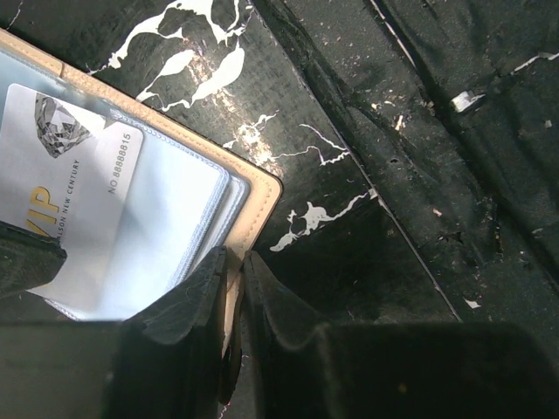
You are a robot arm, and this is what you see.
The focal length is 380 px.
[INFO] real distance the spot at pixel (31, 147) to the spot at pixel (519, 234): 185 mm.
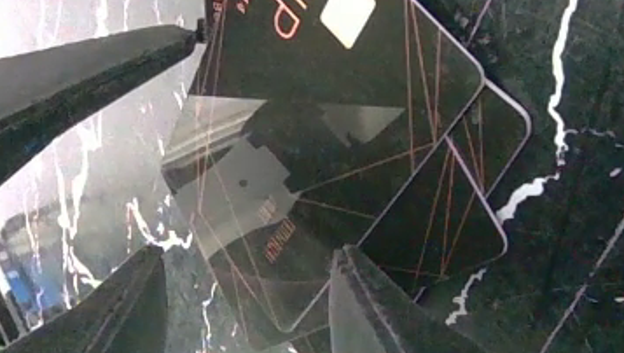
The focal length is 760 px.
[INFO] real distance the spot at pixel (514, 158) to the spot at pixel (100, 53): 98 mm.
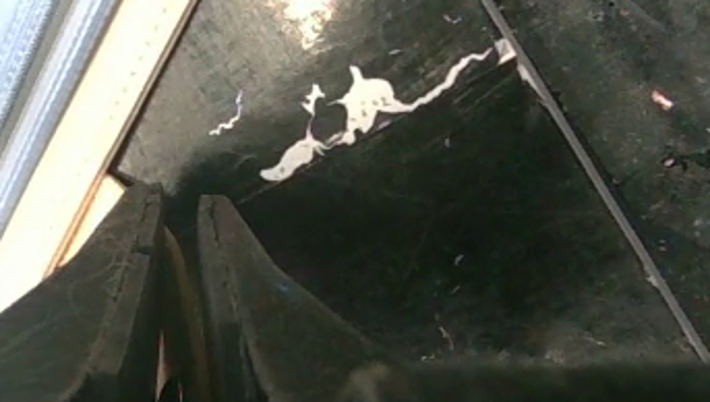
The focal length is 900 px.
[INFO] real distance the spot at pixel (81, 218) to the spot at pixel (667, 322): 96 mm.
